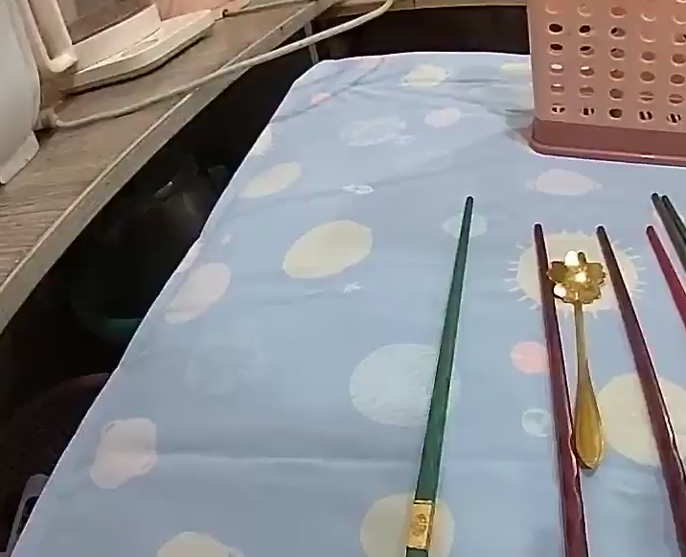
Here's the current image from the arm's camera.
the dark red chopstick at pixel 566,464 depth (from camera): 20 cm
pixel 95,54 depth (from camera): 56 cm
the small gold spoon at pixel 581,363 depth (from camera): 24 cm
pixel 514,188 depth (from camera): 35 cm
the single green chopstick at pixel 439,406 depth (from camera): 24 cm
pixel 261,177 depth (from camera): 44 cm
